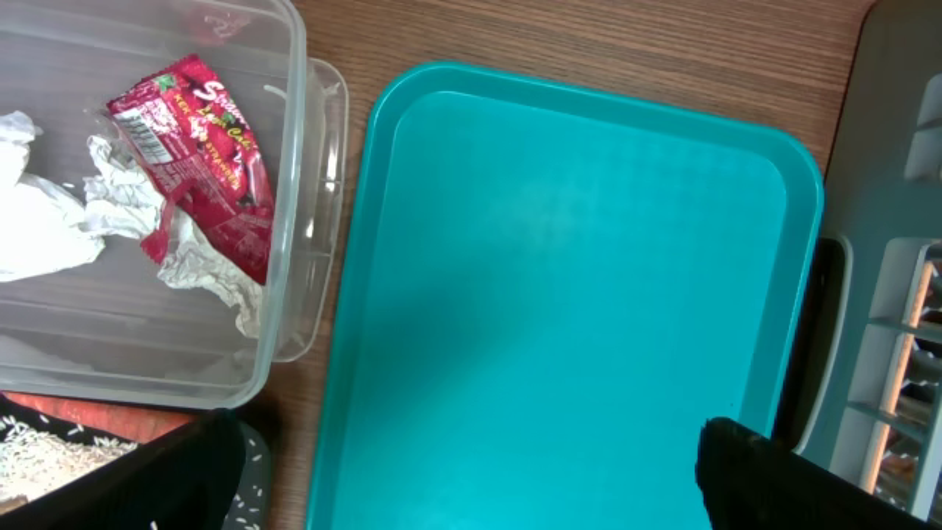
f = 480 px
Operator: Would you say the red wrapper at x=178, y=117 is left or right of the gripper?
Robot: Left
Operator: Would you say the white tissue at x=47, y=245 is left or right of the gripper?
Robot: Left
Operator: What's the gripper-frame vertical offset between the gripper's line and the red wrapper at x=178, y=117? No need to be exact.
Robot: 30mm up
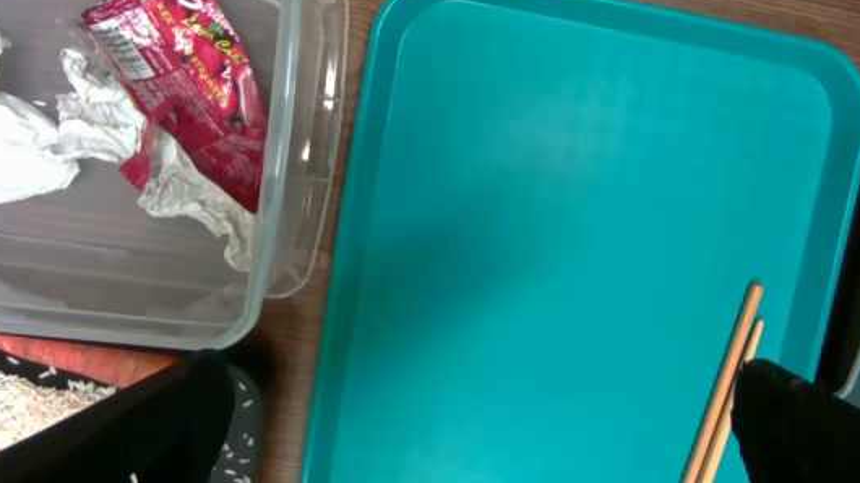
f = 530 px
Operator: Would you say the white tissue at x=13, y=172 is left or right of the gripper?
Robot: Left
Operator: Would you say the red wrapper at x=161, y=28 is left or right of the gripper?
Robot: Left
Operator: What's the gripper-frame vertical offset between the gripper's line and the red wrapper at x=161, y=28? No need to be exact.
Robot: 30mm up
